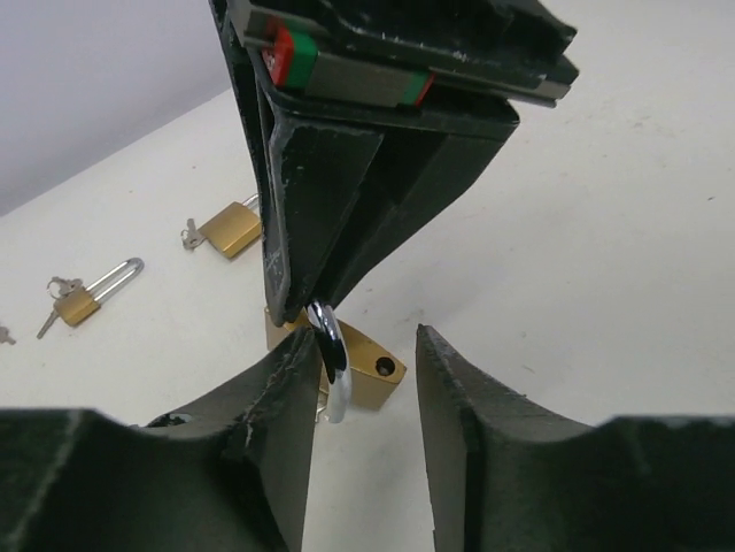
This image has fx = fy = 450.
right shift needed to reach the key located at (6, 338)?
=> no
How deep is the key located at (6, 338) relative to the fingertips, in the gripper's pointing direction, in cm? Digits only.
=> 11.5
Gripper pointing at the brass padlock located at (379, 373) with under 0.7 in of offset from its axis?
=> no
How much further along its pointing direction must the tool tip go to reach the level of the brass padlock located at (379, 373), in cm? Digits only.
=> 0.9
